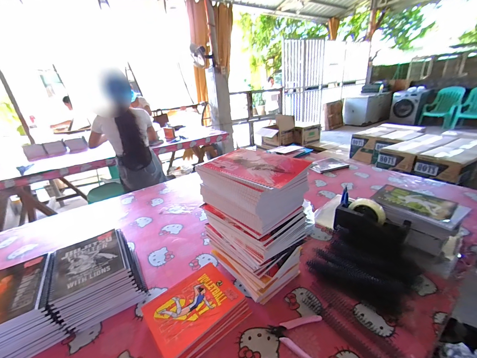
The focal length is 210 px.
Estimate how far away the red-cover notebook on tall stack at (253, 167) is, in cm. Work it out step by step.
Opposite edges: (207, 162), (306, 181)
True span ≈ 21.5 cm
Span in pixels = √((306 − 207)² + (181 − 162)²) = 101 px
Distance = focal length × true span ÷ span in pixels = 210 × 21.5 ÷ 101 = 44.7 cm
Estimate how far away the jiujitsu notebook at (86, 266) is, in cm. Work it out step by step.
Opposite edges: (48, 295), (125, 262)
True span ≈ 21.8 cm
Span in pixels = √((125 − 48)² + (295 − 262)²) = 84 px
Distance = focal length × true span ÷ span in pixels = 210 × 21.8 ÷ 84 = 54.5 cm
